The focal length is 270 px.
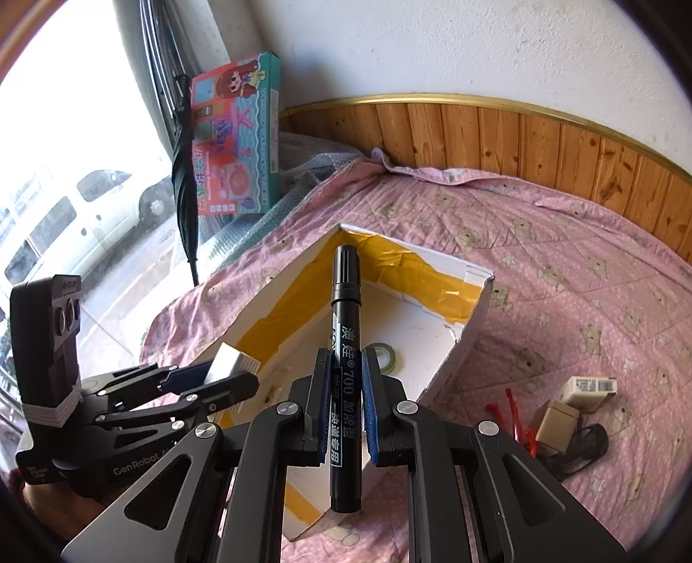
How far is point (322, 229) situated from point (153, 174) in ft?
13.565

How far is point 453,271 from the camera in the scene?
0.936ft

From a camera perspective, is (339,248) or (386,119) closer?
(339,248)

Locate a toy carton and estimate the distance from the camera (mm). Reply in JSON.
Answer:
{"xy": [235, 134], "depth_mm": 621}

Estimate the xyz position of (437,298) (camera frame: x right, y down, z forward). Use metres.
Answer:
(0.126, 0.015, 0.339)

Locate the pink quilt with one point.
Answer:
(584, 282)

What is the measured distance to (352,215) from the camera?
0.569 meters

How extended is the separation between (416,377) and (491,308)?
6.09 inches

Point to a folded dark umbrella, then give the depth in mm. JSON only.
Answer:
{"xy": [185, 190], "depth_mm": 584}

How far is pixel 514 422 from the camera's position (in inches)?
8.44

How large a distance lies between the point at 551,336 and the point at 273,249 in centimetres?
56.0

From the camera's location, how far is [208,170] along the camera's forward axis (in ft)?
2.238

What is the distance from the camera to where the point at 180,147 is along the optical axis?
22.76 inches

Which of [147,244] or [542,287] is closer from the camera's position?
[542,287]

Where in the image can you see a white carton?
(590, 390)

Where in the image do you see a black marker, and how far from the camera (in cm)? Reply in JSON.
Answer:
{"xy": [346, 347], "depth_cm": 11.8}

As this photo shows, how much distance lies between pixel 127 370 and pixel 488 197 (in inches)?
26.13

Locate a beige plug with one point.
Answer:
(555,426)

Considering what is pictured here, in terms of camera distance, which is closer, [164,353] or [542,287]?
[542,287]

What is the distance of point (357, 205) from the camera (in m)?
0.602

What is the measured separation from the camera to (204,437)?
2.43 inches

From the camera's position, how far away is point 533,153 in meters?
0.401

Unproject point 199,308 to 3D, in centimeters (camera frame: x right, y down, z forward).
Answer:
(-28.8, 4.2, 47.9)
